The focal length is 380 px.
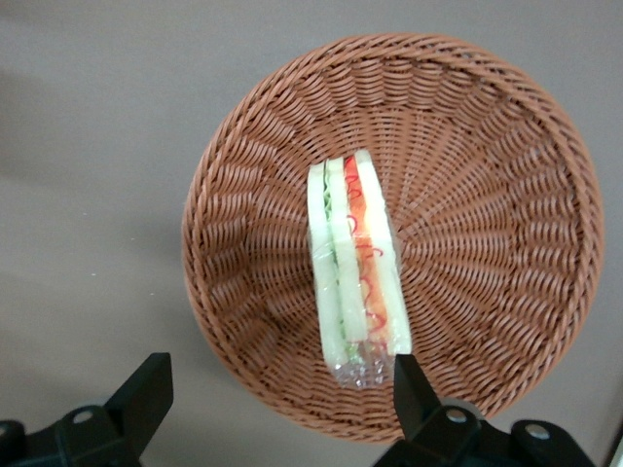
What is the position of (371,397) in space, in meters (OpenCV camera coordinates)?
(0.046, 0.129, 0.306)

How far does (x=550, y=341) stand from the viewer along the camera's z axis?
10.56 inches

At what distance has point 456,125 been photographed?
290 millimetres

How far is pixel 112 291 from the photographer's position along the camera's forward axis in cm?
32.9

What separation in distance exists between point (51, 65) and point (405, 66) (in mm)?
278

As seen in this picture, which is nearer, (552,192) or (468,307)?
(552,192)

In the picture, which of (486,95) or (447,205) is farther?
(447,205)

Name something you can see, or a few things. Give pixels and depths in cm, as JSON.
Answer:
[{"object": "sandwich", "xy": [355, 273], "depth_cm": 21.9}, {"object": "reddish-brown woven basket", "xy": [487, 195], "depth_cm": 29.6}]

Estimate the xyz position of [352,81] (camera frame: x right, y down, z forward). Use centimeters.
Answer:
(2.7, -11.1, 26.5)

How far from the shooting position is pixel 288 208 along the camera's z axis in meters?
0.301

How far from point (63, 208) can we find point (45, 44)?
131mm

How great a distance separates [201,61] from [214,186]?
11.3 cm

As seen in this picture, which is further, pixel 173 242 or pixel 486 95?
pixel 173 242

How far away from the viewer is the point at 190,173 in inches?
12.33

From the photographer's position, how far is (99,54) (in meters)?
0.301

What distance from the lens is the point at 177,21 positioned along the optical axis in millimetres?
296

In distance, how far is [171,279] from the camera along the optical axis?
326 mm

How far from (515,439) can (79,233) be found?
0.344m
